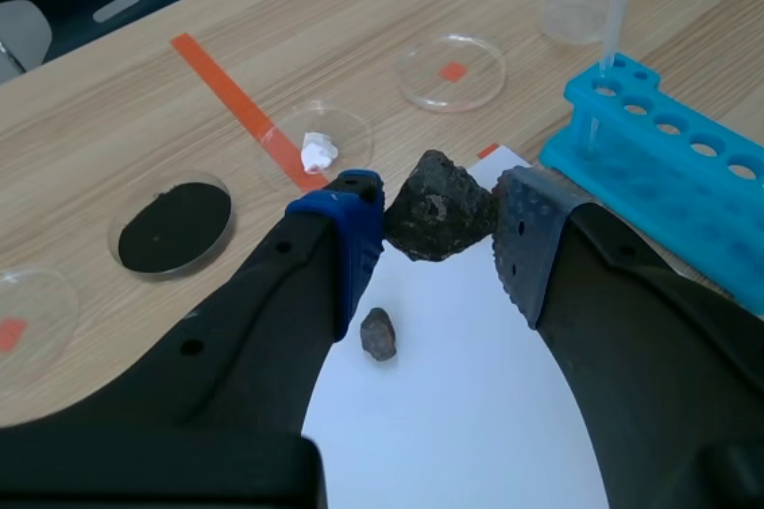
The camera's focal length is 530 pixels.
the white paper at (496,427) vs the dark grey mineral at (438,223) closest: the dark grey mineral
